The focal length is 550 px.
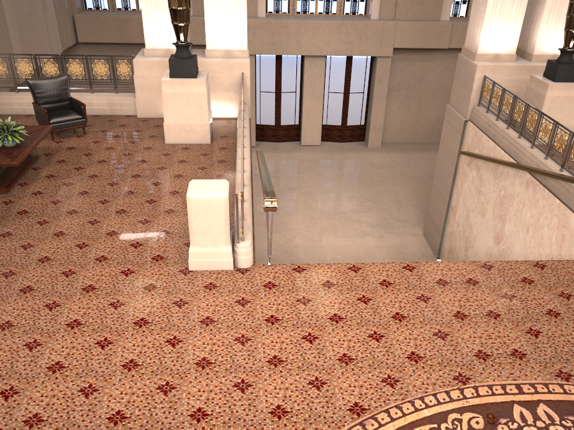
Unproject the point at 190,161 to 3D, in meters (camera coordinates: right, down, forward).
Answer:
(-1.40, -0.76, 8.05)

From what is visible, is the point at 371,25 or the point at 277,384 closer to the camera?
the point at 277,384

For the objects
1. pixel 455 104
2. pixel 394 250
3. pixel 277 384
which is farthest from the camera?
pixel 394 250

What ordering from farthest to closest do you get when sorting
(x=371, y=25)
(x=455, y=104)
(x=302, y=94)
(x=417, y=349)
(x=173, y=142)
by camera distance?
(x=302, y=94) → (x=371, y=25) → (x=455, y=104) → (x=173, y=142) → (x=417, y=349)

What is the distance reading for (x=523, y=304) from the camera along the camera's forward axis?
5.06m

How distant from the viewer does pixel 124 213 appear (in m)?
6.53

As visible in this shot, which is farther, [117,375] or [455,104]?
[455,104]

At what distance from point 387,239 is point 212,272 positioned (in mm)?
7493

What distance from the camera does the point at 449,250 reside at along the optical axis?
11021mm

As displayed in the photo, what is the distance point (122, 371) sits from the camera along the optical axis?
4.13 metres

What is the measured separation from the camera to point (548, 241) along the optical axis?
7.37m

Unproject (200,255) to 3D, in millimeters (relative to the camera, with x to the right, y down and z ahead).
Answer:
(-853, 399, 5379)

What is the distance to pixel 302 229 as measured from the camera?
1261 centimetres

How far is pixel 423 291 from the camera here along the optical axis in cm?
521

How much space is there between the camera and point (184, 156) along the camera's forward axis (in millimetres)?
8218

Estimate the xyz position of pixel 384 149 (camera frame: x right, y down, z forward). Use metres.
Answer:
(3.06, -2.05, 17.51)

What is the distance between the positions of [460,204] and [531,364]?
21.4 ft

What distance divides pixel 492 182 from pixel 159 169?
5.37 meters

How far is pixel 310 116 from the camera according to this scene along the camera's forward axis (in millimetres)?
17134

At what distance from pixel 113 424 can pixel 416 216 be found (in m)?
10.7

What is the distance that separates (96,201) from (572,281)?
17.8 ft

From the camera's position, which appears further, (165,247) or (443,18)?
(443,18)

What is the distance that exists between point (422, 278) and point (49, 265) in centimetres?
373
